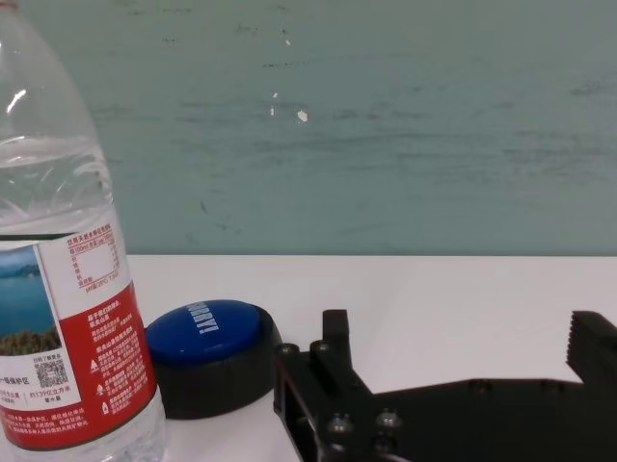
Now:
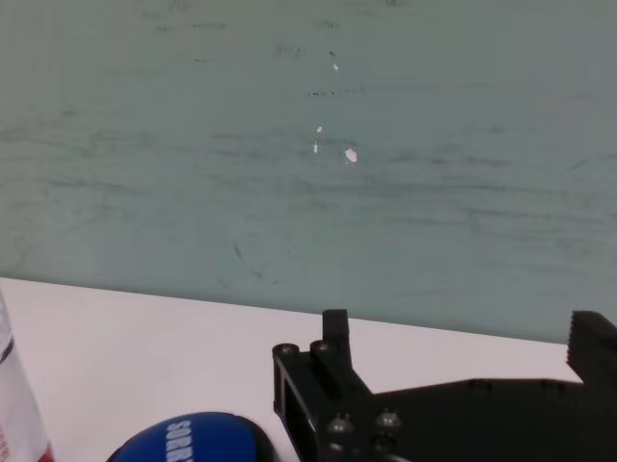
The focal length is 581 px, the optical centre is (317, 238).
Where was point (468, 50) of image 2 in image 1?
[392, 27]
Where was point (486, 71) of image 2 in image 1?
[406, 43]
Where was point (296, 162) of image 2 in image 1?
[255, 124]
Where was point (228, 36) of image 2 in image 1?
[193, 18]
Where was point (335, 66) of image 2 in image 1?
[288, 42]
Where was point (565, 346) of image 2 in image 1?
[475, 258]
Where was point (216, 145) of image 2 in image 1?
[182, 114]
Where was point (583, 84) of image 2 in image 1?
[478, 51]
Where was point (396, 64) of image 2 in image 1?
[337, 39]
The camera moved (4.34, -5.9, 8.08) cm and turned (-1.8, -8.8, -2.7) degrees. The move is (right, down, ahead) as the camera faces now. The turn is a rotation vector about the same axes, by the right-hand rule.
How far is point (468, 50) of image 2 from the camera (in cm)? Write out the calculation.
Match in image 1: (392, 27)
Lens distortion: small
Corrected for the turn = (392, 27) rotated by (1.8, 8.8, 2.7) degrees = (498, 5)
Disparity in y = 5 - 50 = -45 px
Pixels from centre = 5 - 238 = -233 px
Depth = (focal length × move down - pixels from centre × move ahead) / disparity = (581 × (-5.9) - (-233) × 8.08) / (-45) = (-3427.9 - (-1882.64)) / (-45) = -1545.26 / (-45) = 34.3 cm
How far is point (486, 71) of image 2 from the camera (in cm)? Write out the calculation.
Match in image 1: (406, 43)
Lens distortion: small
Corrected for the turn = (406, 43) rotated by (1.8, 8.8, 2.7) degrees = (512, 21)
Disparity in y = 21 - 71 = -50 px
Pixels from centre = 21 - 238 = -217 px
Depth = (focal length × move down - pixels from centre × move ahead) / disparity = (581 × (-5.9) - (-217) × 8.08) / (-50) = (-3427.9 - (-1753.36)) / (-50) = -1674.54 / (-50) = 33.5 cm
